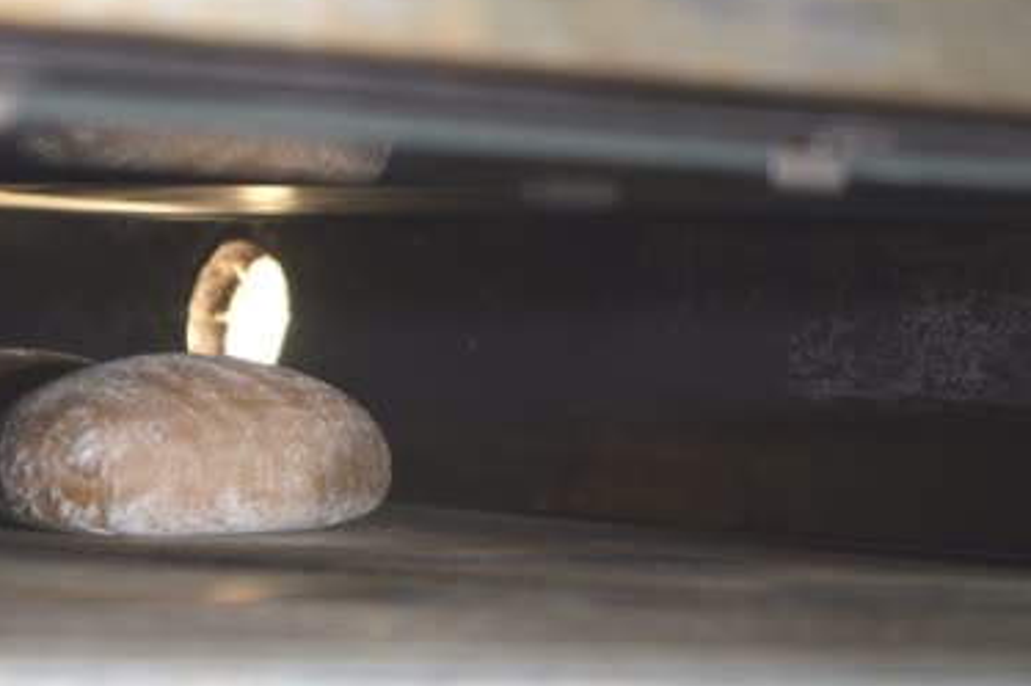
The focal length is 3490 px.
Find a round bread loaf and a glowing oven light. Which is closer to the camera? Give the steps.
Round bread loaf: pixel (186, 450), depth ≈ 205.1 cm
Glowing oven light: pixel (241, 304), depth ≈ 260.3 cm
Comparison: 205.1 < 260.3
Closer to the camera: round bread loaf
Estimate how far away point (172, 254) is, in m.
2.59
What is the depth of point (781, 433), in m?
2.19
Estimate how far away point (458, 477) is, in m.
2.38
